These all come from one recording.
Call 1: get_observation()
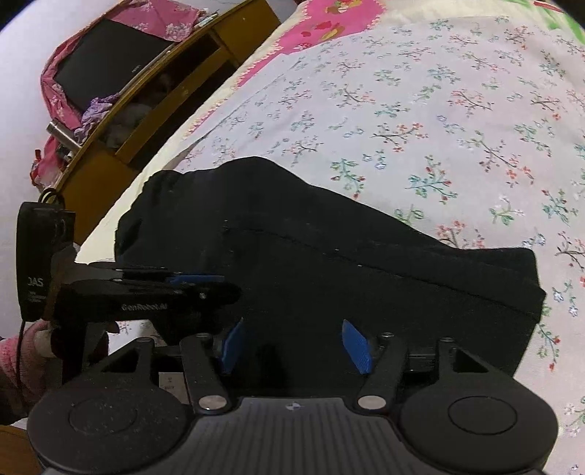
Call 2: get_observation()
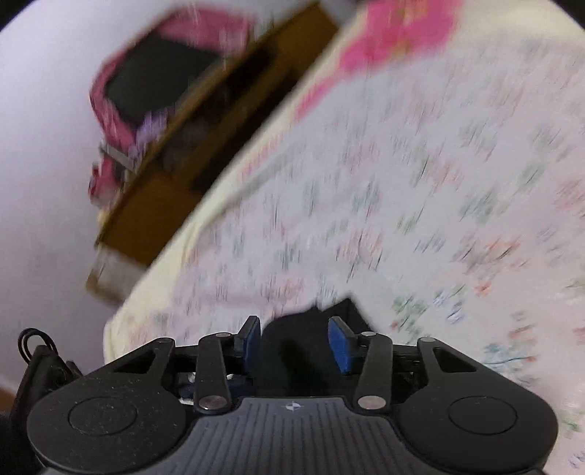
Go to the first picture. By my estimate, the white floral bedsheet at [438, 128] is twenty-three centimetres from the camera.
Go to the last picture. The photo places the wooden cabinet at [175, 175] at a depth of seventy-nine centimetres.
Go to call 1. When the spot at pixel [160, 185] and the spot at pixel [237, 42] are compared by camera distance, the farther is the spot at pixel [237, 42].
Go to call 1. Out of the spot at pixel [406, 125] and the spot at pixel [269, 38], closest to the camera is the spot at pixel [406, 125].
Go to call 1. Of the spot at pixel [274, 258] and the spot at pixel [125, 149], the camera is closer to the spot at pixel [274, 258].
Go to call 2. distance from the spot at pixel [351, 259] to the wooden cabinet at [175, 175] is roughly seventy-six centimetres
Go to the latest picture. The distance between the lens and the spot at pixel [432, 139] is twenty-three centimetres.
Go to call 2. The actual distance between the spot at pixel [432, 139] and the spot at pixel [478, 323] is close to nineteen centimetres.
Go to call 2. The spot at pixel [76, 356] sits one hundred nineteen centimetres from the camera.
